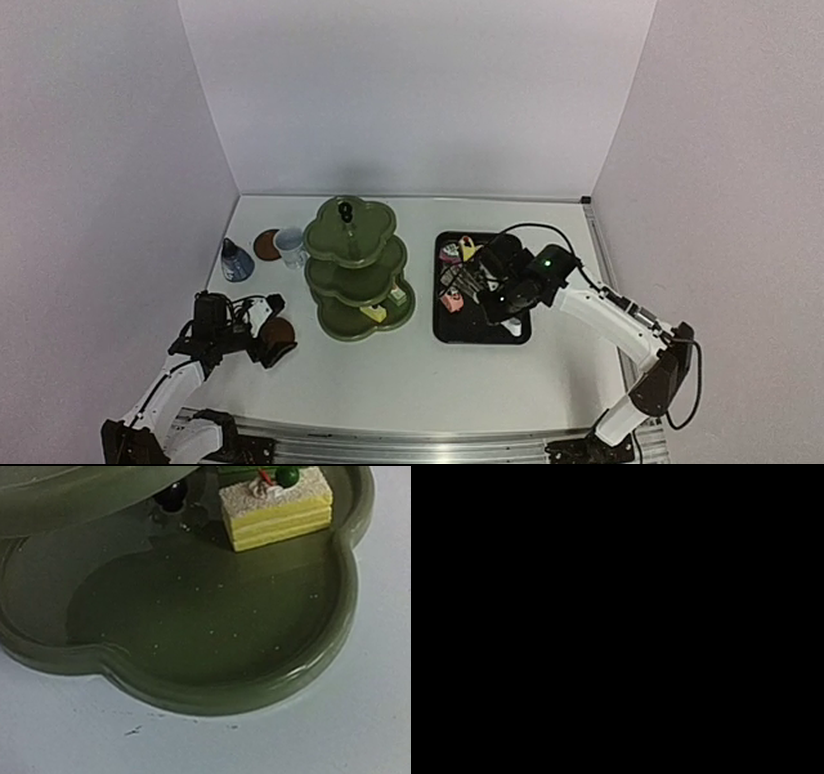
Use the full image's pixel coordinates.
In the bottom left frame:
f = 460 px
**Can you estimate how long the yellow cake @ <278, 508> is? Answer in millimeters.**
67 millimeters

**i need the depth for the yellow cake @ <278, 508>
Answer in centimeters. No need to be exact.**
26 centimeters

